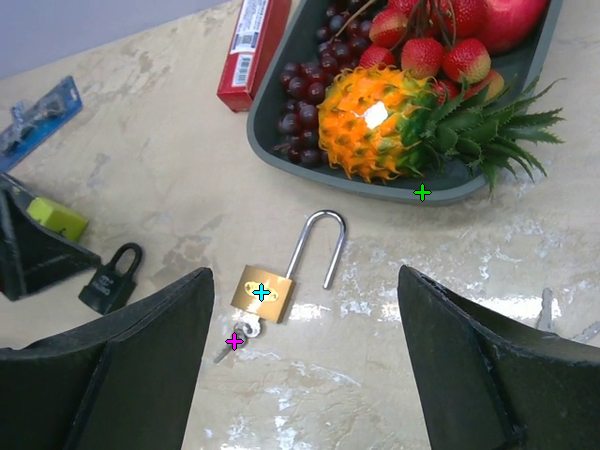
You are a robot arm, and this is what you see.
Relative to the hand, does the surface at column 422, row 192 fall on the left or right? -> Right.
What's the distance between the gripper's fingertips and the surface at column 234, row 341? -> 25.9 cm.
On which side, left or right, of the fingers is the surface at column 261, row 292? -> Left.
